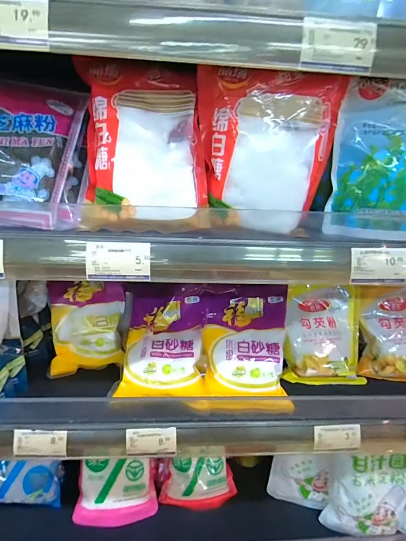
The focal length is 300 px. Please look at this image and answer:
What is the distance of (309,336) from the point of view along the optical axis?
0.489 m

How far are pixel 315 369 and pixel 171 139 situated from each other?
39.8 cm

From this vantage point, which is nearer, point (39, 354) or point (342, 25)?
point (342, 25)

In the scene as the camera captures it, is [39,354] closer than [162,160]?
No

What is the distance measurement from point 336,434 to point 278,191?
1.125 ft

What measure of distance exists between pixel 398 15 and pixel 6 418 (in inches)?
25.37

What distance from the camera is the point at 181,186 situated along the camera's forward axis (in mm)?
328

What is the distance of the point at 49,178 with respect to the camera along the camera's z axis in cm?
32.1

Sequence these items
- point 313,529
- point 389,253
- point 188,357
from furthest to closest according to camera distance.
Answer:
point 313,529, point 188,357, point 389,253

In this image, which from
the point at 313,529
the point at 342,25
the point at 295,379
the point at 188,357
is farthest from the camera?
the point at 313,529

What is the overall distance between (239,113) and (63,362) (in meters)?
0.445

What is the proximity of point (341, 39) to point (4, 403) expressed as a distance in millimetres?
545

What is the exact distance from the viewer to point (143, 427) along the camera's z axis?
15.71 inches

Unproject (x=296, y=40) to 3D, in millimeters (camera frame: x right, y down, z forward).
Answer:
(82, -200, 266)

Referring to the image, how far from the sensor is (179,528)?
0.601 metres

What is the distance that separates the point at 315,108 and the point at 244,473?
65.0 centimetres

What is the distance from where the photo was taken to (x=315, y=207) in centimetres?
38.0

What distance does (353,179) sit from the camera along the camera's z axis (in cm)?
34.4

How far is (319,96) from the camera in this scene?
0.294m

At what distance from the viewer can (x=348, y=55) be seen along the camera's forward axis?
267mm

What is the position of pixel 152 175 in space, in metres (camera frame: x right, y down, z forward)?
(-0.053, -0.101, 0.319)

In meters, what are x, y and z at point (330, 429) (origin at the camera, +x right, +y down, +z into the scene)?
(0.178, 0.222, 0.419)
